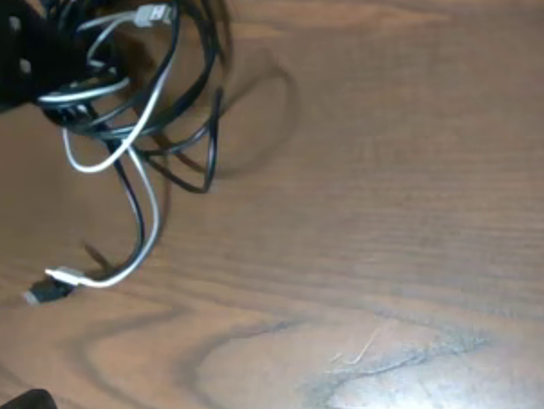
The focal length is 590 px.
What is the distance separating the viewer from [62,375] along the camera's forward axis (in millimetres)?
442

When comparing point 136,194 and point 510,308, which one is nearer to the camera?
point 510,308

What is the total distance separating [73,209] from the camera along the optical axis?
45.0 centimetres

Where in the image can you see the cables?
(131, 49)

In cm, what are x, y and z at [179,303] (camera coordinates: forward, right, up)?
(39.8, -6.0, -6.6)

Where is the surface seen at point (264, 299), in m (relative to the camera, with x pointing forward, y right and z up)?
(0.368, -0.004, -0.059)

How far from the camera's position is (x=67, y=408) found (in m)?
0.44

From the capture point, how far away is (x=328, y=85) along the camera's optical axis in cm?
36.1

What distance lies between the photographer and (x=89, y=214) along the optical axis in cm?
44.2

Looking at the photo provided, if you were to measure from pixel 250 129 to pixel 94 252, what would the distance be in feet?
0.49

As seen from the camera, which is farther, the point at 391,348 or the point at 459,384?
the point at 391,348

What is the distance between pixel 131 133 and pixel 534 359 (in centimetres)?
28.6

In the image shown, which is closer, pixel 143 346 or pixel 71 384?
pixel 143 346

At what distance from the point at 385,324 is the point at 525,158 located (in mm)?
120

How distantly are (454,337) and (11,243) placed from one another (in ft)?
1.13

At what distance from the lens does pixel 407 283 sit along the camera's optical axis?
12.84 inches

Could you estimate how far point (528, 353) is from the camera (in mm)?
292

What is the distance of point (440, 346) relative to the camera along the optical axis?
314mm
